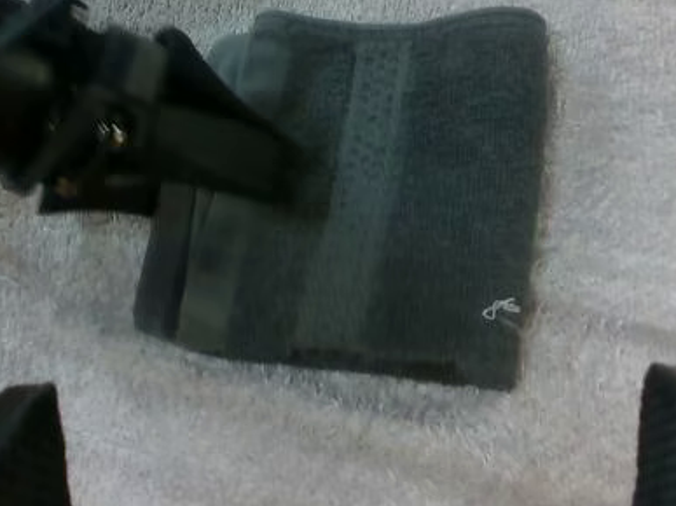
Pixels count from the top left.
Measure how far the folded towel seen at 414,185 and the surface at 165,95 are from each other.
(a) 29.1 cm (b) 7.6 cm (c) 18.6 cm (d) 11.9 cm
d
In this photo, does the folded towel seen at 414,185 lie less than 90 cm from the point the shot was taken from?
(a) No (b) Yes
b
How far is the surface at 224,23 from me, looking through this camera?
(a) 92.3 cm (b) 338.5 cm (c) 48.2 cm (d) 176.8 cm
c
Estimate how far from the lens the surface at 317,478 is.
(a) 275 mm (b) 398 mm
b
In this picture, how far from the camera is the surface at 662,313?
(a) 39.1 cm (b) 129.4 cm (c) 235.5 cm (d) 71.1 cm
a
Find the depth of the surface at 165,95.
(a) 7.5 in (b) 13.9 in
b
